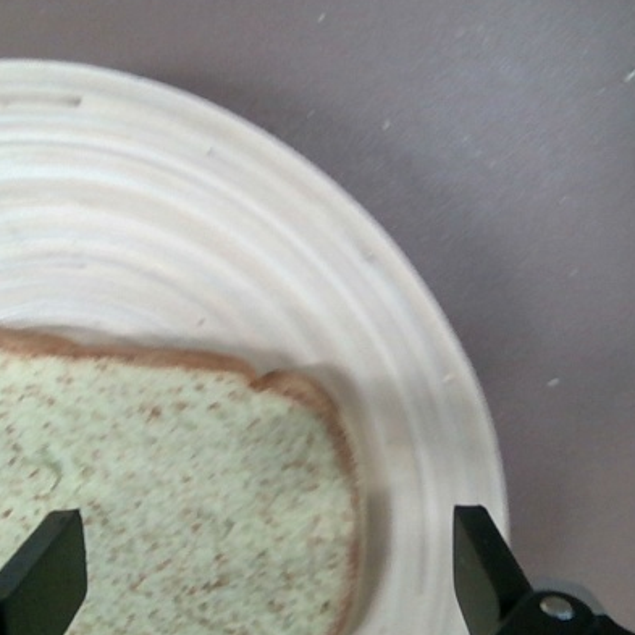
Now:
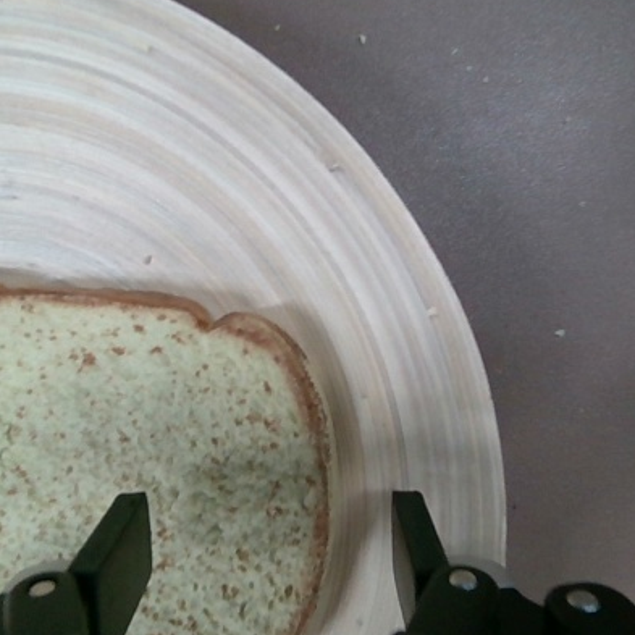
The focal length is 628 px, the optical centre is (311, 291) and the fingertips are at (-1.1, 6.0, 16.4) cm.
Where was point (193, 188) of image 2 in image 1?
[242, 264]
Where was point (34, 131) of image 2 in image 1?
[103, 212]
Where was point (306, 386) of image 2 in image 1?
[343, 438]
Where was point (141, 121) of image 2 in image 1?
[199, 209]
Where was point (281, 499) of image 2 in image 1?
[321, 530]
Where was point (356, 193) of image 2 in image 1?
[387, 277]
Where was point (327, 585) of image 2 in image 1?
[358, 601]
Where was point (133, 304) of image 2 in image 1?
[195, 367]
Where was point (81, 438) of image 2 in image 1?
[148, 478]
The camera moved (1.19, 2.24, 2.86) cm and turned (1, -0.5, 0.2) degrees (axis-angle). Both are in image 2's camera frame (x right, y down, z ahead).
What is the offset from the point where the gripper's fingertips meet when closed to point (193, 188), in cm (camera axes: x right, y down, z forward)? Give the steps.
Same point in image 1: (242, 264)
Lens distortion: small
With the camera's turn undone = (242, 264) rotated by (-1, 0.5, -0.2) degrees = (248, 275)
Parallax in y = 275 - 188 = 87 px
Pixels from centre = 275 - 291 = -16 px
Depth = (focal length · move down - pixels from centre · move ahead) / parallax = (628 · 2.24 - (-16) · 2.86) / 87 = (1406.72 - (-45.76)) / 87 = 1452.48 / 87 = 16.7 cm
Right of the camera = (x - centre x) · depth / focal length = (193 - 311) · 16.7 / 628 = -3.1 cm
Down from the camera = (y - centre y) · depth / focal length = (188 - 291) · 16.7 / 628 = -2.7 cm
From the fingertips = (right, down, depth) - fingertips = (-3.1, -2.7, 16.7) - (-1.1, 6.0, 16.4) = (-2.0, -8.7, 0.3) cm
If I closed now, would that point be between the fingertips? no
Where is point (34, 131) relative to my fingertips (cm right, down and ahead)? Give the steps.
Same point in image 1: (103, 212)
Lens distortion: small
With the camera's turn undone = (103, 212) rotated by (-1, 0.5, -0.2) degrees = (109, 224)
Parallax in y = 224 - 131 = 93 px
Pixels from centre = 224 - 291 = -67 px
Depth = (focal length · move down - pixels from centre · move ahead) / parallax = (628 · 2.24 - (-67) · 2.86) / 93 = (1406.72 - (-191.62)) / 93 = 1598.34 / 93 = 17.2 cm
Right of the camera = (x - centre x) · depth / focal length = (34 - 311) · 17.2 / 628 = -7.6 cm
Down from the camera = (y - centre y) · depth / focal length = (131 - 291) · 17.2 / 628 = -4.4 cm
From the fingertips = (right, down, depth) - fingertips = (-7.6, -4.4, 17.2) - (-1.1, 6.0, 16.4) = (-6.5, -10.4, 0.8) cm
If I closed now, would that point be between the fingertips? no
